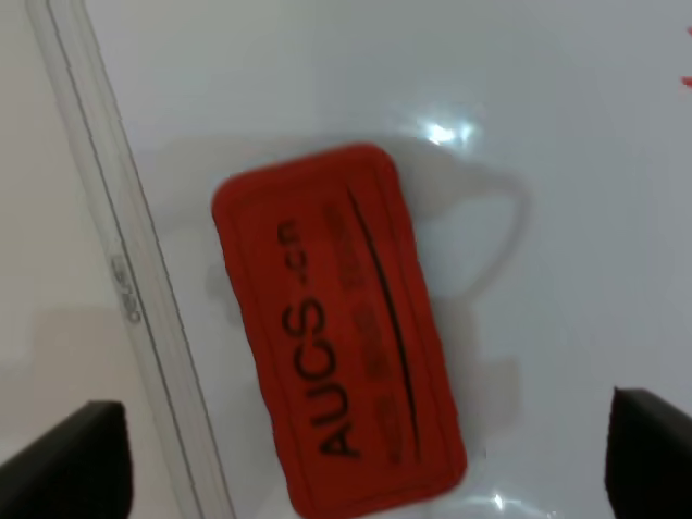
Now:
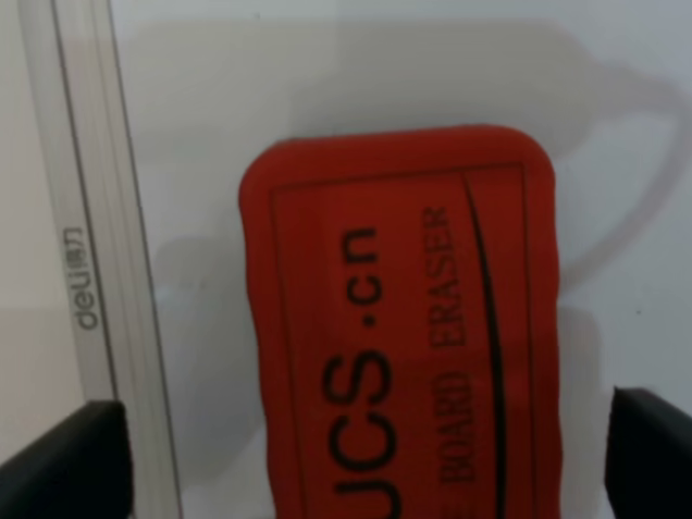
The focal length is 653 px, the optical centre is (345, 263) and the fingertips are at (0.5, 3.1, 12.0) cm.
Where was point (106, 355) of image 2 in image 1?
[149, 340]
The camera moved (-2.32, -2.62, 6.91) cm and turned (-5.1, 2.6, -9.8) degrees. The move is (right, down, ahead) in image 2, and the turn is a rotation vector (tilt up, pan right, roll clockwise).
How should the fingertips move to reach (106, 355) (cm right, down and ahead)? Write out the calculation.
Match in image 1: (149, 340)
Lens distortion: small
Without the rotation = (149, 340) rotated by (5.1, -2.6, 9.8) degrees = (112, 245)
Parallax in y = 245 − 355 = -110 px
Pixels from centre = 245 − 263 = -18 px
Depth = (focal length × move down − pixels from centre × move ahead) / parallax = (653 × (-2.62) − (-18) × 6.91) / (-110) = (-1710.86 − (-124.38)) / (-110) = -1586.48 / (-110) = 14.4 cm
Right of the camera = (x − centre x) × depth / focal length = (106 − 345) × 14.4 / 653 = -5.3 cm
Down from the camera = (y − centre y) × depth / focal length = (355 − 263) × 14.4 / 653 = 2.0 cm
Offset = (right, down, depth) − fingertips = (-5.3, 2.0, 14.4) − (0.5, 3.1, 12.0) = (-5.8, -1.1, 2.4) cm
Between the fingers? no
